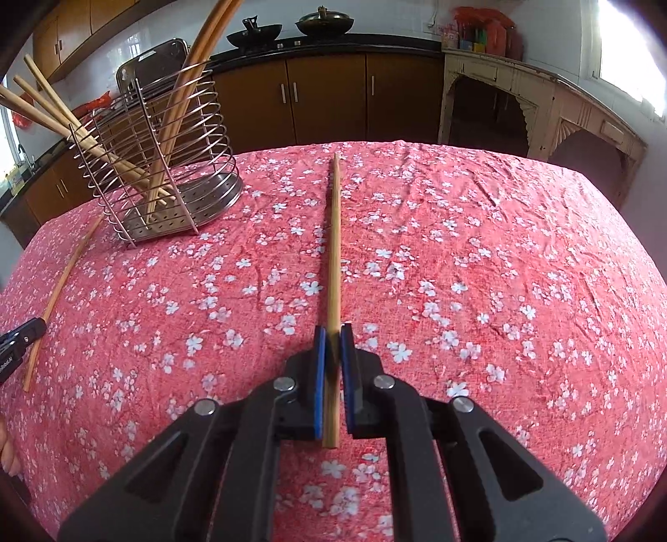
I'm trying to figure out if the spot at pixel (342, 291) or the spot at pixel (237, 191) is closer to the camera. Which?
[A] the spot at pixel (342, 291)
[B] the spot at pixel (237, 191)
A
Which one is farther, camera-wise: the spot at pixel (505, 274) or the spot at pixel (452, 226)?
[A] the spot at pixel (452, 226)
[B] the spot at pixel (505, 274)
A
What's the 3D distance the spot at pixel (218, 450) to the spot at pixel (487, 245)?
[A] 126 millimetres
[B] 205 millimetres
B
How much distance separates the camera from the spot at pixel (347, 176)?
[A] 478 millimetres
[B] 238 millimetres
B
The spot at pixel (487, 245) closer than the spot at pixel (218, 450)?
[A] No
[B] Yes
A
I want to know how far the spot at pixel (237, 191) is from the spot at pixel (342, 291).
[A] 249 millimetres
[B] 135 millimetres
B
